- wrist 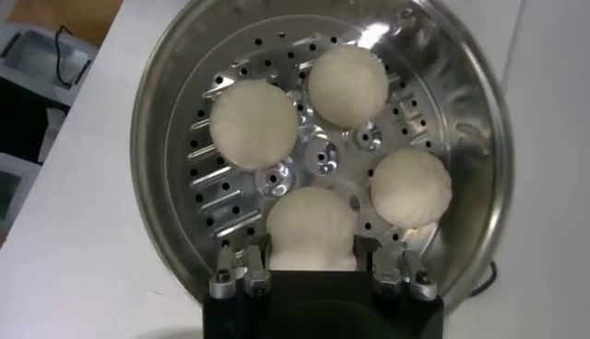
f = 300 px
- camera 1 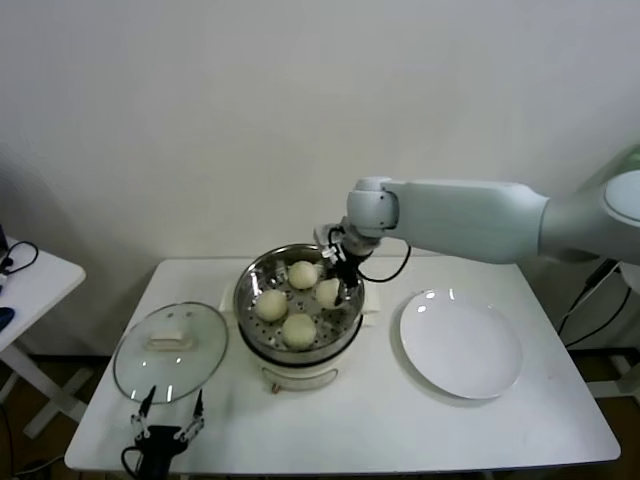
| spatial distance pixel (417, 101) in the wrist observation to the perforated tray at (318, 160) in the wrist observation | 13 cm |
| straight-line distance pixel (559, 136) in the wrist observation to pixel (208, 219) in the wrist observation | 61 cm |
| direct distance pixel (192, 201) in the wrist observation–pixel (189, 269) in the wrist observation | 6 cm |
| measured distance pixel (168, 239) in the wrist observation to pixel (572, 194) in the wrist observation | 65 cm |
